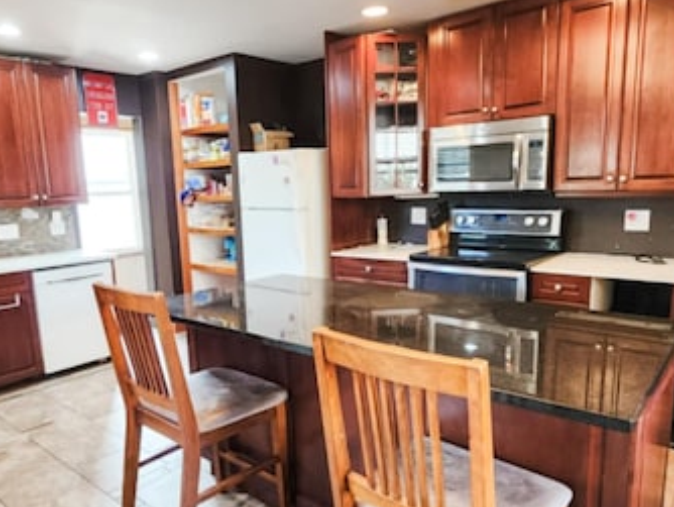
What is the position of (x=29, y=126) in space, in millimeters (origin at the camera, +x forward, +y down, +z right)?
(3895, -912, -2236)

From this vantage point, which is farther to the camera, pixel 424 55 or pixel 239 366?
pixel 424 55

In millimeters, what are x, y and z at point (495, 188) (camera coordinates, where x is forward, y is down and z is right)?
(3404, -385, 956)

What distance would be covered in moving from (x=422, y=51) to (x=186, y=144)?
7.66 feet

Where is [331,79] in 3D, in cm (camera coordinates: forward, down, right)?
(395, -122, -5)

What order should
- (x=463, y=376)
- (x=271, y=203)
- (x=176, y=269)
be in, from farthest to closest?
(x=176, y=269), (x=271, y=203), (x=463, y=376)

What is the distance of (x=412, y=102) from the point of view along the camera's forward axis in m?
3.75

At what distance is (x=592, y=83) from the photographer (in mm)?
3073

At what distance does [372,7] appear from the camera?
3.37 metres

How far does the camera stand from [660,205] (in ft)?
10.5

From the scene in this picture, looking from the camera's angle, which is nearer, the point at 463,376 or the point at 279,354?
the point at 463,376

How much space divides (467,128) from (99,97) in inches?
123

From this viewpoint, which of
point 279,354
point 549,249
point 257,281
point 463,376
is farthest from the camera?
point 549,249

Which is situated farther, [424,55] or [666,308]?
[424,55]

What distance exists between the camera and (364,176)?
3862 millimetres

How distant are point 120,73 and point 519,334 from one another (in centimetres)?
439

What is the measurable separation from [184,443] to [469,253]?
2.37m

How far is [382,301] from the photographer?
2.17 meters

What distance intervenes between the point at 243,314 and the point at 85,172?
3.11 meters

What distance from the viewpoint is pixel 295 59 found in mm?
4621

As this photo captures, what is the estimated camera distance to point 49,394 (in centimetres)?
356

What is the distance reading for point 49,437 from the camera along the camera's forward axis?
9.62ft

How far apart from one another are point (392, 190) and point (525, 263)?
108cm
